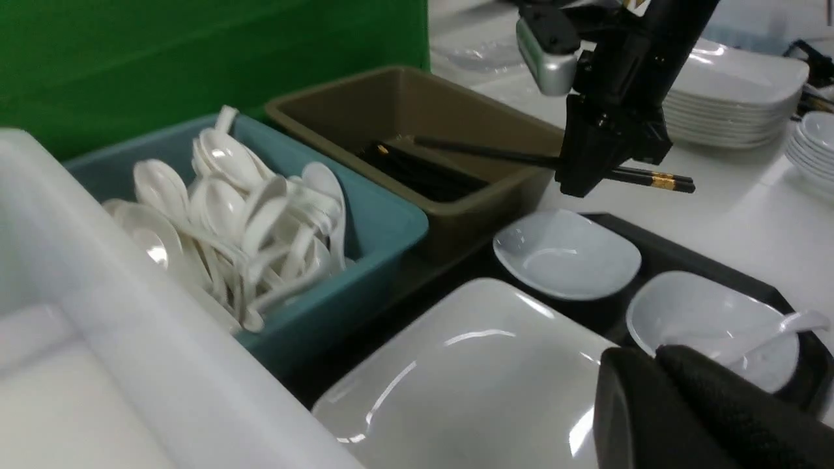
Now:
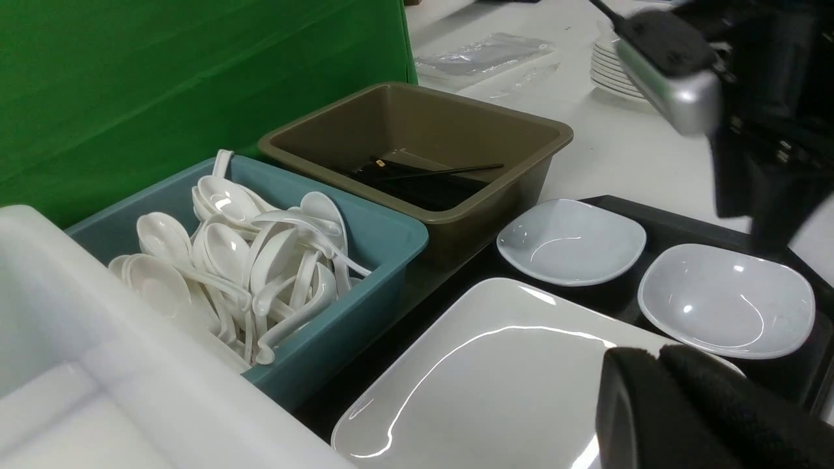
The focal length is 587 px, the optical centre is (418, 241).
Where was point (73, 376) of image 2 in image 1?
[45, 315]
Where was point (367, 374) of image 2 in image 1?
[350, 356]
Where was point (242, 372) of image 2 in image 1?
[234, 334]
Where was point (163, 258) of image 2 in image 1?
[158, 209]
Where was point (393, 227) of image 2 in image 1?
[396, 213]
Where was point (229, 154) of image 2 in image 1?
[234, 112]
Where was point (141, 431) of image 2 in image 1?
[111, 381]
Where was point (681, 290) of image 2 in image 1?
[669, 316]
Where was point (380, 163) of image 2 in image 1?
[382, 148]
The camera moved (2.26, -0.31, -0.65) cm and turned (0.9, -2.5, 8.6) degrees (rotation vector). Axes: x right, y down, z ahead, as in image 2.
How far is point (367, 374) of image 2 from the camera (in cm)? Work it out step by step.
Same point in image 1: (350, 356)
Lens distortion: small
With the camera's turn undone = (350, 356) rotated by (-0.9, 2.5, -8.6) degrees = (394, 372)
Parallax in x = 394 − 367 = 27 px
Pixels from centre = 394 − 418 = -24 px
Depth = (focal length × move right − pixels from centre × move ahead) ÷ parallax = (587 × 2.26 − (-24) × (-0.65)) ÷ 27 = (1326.62 − 15.6) ÷ 27 = 1311.02 ÷ 27 = 48.6 cm
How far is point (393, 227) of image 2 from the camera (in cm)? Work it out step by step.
Same point in image 1: (396, 213)
Lens distortion: small
With the camera's turn undone = (396, 213) rotated by (-0.9, 2.5, -8.6) degrees = (418, 224)
Parallax in x = 418 − 393 = 25 px
Pixels from centre = 418 − 418 = 0 px
Depth = (focal length × move right − pixels from centre × move ahead) ÷ parallax = (587 × 2.26 − 0 × (-0.65)) ÷ 25 = (1326.62 − 0) ÷ 25 = 1326.62 ÷ 25 = 53.1 cm
